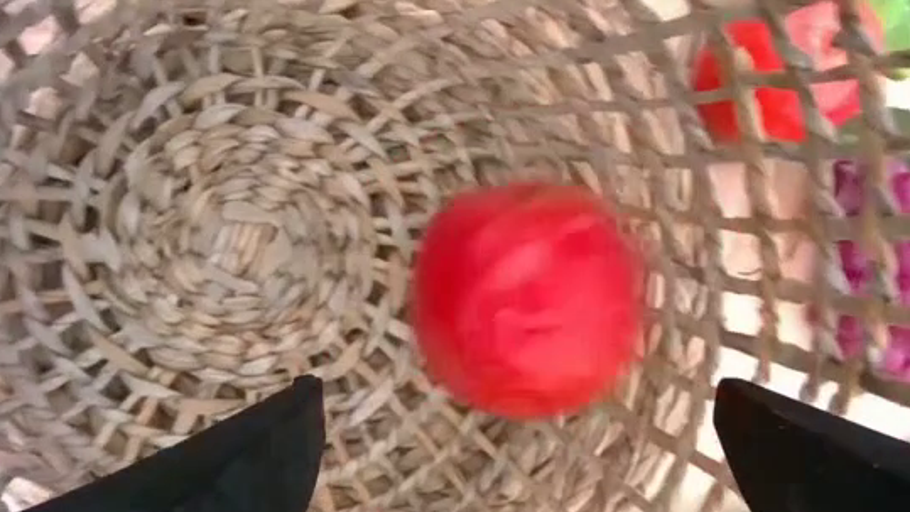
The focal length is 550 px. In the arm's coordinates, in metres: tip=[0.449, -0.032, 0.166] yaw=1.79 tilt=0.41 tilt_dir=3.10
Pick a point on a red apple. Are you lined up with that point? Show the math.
Red apple: at (529, 299)
Going straight down, the gripper lands at: (480, 366)
Gap right in the image ≈ 0.015 m
Gap up in the image ≈ 0.023 m
Image right, in the arm's axes = (cos(yaw), sin(yaw)) = (cos(1.79), sin(1.79)) = (-0.217, 0.976)
Image up, in the arm's axes = (-sin(yaw), cos(yaw)) = (-0.976, -0.217)
Move = gap right * image right + gap up * image up = 0.015 * (-0.217, 0.976) + 0.023 * (-0.976, -0.217) = (-0.026, 0.010) m
Goal = tip + move = (0.449, -0.032) + (-0.026, 0.010) = (0.423, -0.022) m
Distance to move = sqrt((-0.026)^2 + 0.010^2) = 0.028 m
Lined up (within 0.02 m)? 0.028 >= 0.02, so no
